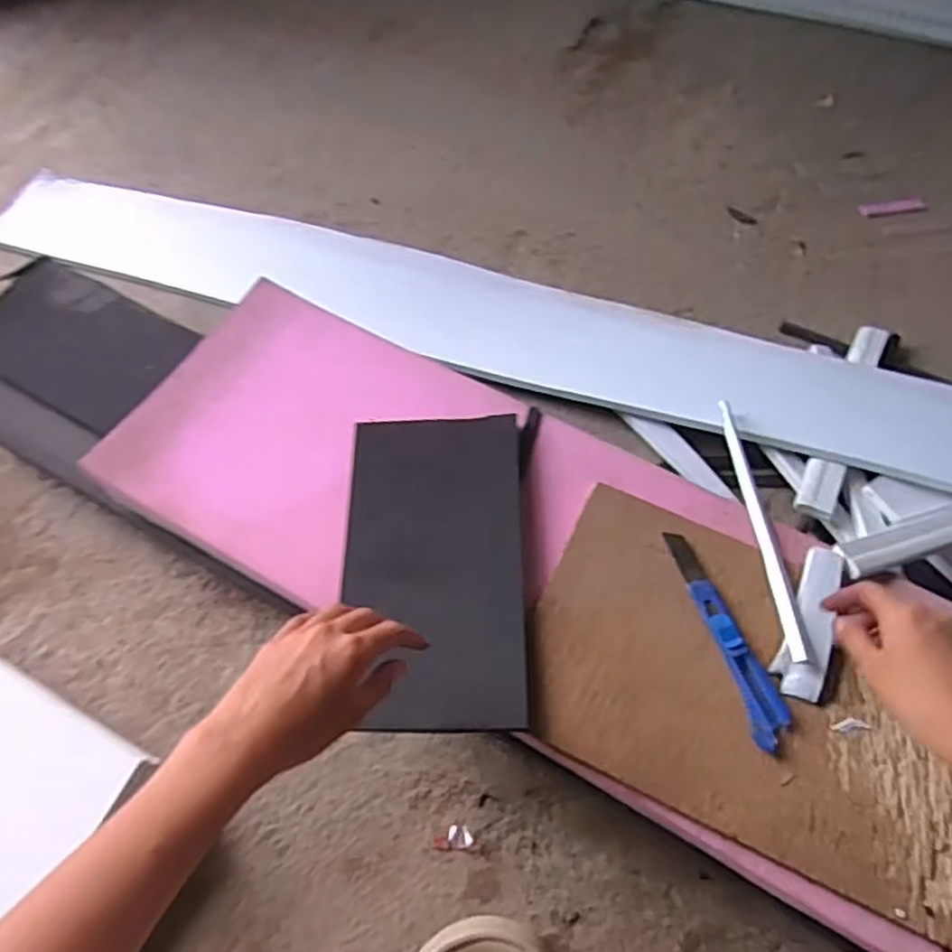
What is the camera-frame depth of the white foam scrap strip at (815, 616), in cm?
57.1
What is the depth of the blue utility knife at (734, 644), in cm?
57.2
